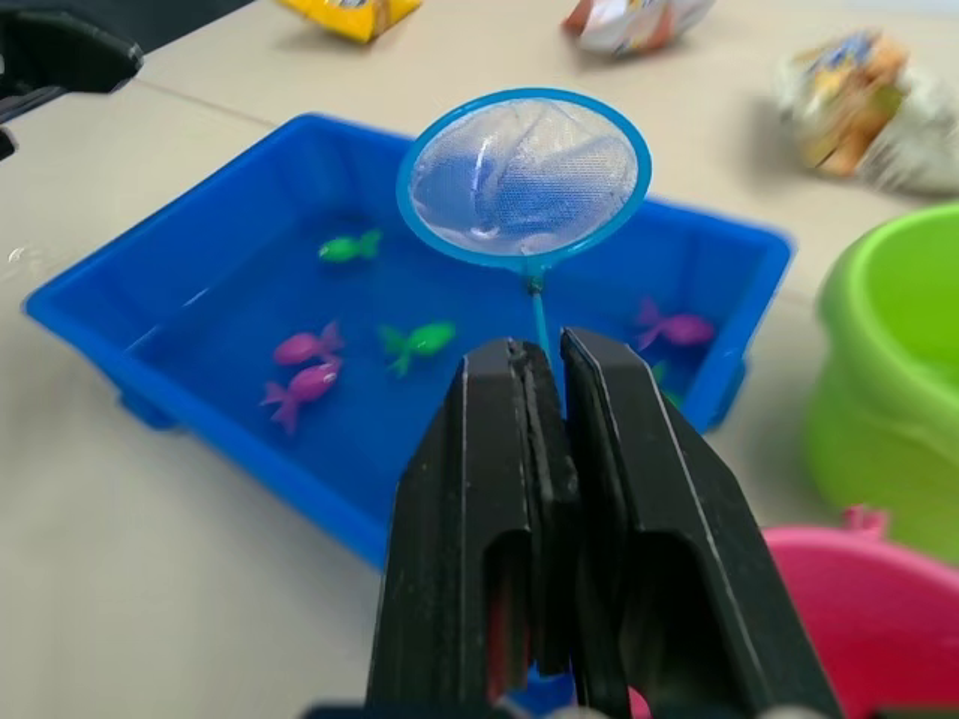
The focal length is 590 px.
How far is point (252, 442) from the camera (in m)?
0.232
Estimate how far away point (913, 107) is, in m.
0.339
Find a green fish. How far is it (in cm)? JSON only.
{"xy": [337, 250], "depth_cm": 36.6}
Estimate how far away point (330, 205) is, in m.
0.389
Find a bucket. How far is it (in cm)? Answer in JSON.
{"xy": [884, 408], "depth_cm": 17.4}
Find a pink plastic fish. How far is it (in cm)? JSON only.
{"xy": [687, 330], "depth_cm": 27.4}
